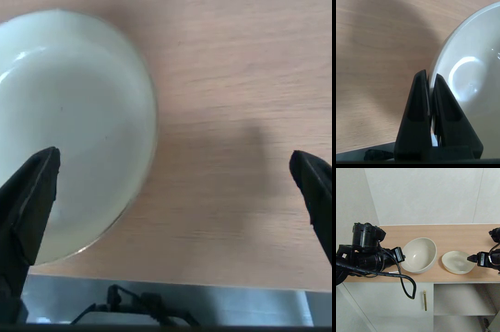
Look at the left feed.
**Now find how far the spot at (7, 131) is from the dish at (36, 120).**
2.0 centimetres

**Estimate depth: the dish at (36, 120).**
19.0 centimetres

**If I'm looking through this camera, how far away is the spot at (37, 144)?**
18.5 centimetres

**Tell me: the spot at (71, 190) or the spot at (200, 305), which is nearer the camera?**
The spot at (200, 305)

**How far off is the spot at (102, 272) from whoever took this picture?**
15.7 centimetres

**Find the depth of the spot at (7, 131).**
19.0 centimetres

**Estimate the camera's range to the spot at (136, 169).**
16.9 centimetres

